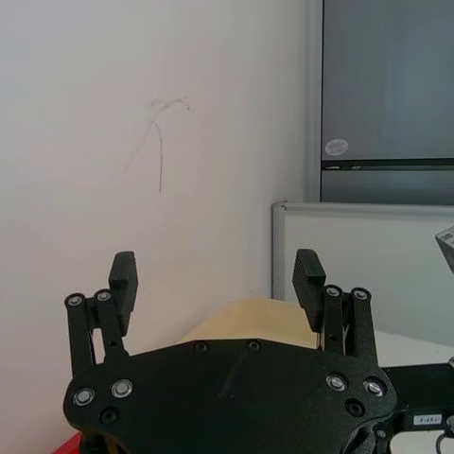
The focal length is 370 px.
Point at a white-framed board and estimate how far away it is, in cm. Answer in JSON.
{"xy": [382, 265], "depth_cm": 84.8}
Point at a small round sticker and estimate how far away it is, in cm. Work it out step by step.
Position in the image: (337, 146)
Endpoints: (324, 149), (348, 145)
Span in pixels = √((348 − 324)² + (149 − 145)²) = 24 px
Real span ≈ 6.8 cm
Depth = focal length × real span / span in pixels = 370 × 6.8 / 24 = 104.8 cm
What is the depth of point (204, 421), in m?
0.097
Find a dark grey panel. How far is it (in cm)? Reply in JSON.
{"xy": [420, 85], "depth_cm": 95.3}
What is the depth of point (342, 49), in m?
1.042
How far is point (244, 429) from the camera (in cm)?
9.5
